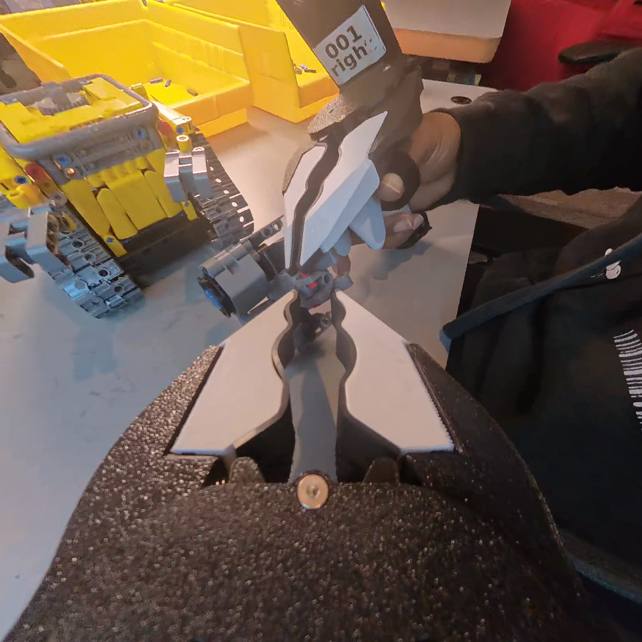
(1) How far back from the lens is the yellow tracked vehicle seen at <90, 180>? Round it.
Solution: Maybe 7 in.
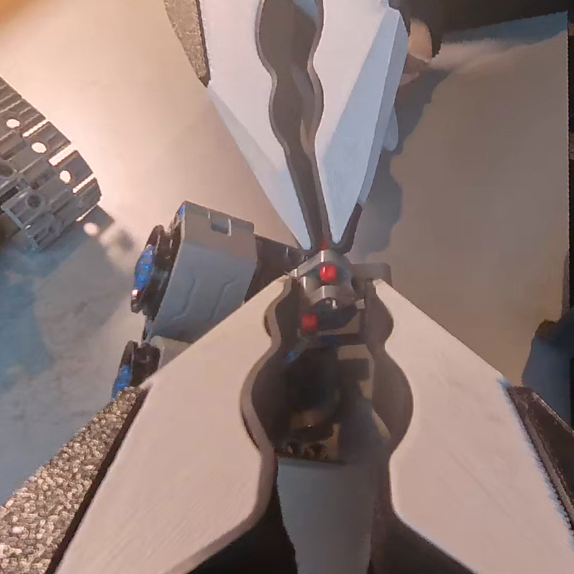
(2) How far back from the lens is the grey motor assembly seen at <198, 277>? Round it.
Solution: Maybe 6 in.
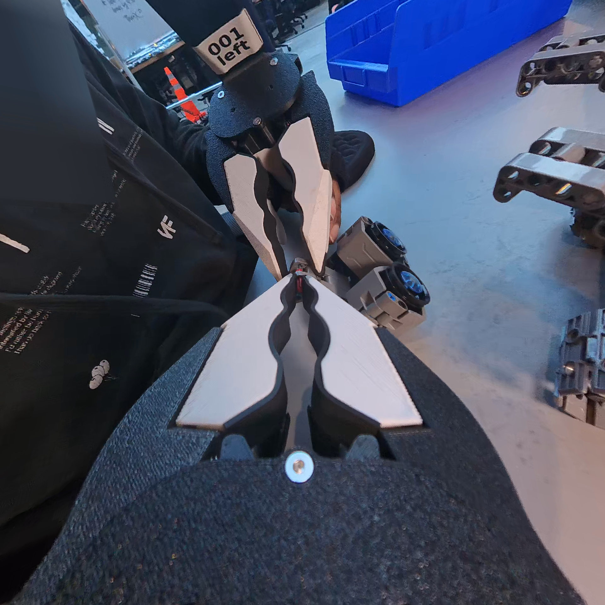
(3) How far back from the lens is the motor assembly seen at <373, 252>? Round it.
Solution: Maybe 6 in.
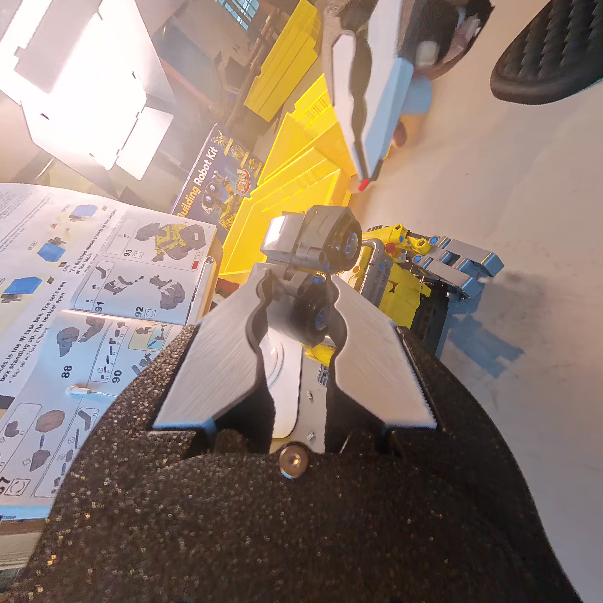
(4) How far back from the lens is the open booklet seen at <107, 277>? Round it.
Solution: Maybe 13 in.
